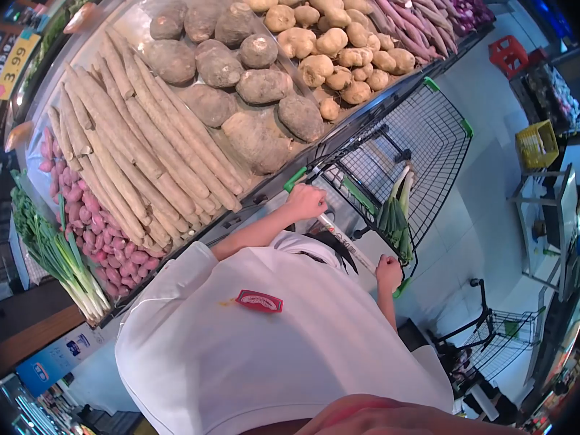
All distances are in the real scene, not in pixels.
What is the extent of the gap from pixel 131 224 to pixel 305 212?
0.485 m

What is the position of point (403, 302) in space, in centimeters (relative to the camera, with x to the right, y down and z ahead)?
(97.1, 72.7, 163.0)

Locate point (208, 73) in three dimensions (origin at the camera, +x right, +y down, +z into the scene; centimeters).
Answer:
(-19.9, -35.9, 44.2)

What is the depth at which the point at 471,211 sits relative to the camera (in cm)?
156.4

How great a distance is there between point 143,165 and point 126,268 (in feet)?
1.670

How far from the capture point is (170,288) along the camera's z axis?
0.235 m

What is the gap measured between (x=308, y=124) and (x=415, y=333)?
216.2cm

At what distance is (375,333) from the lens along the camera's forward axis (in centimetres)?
27.6

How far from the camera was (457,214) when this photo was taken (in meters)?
1.596

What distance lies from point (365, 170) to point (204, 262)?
1.034 metres

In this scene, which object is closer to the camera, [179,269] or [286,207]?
[179,269]

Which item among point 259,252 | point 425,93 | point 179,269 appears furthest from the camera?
point 425,93

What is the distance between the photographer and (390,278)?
62.2 centimetres

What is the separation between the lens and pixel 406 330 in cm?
175.2

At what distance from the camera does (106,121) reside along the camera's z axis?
1.243 feet

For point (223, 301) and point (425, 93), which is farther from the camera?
point (425, 93)

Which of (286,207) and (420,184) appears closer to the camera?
(286,207)

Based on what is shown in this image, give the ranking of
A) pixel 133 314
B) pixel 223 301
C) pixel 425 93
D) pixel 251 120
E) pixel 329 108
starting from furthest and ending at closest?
1. pixel 425 93
2. pixel 329 108
3. pixel 251 120
4. pixel 223 301
5. pixel 133 314

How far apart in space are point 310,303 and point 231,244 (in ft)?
0.744

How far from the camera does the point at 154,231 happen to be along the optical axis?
58.4 cm

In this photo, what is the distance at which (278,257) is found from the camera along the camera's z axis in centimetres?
42.4

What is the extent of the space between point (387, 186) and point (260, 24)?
3.294ft

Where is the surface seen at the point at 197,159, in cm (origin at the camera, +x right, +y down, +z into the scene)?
(-24.0, -15.1, 53.0)
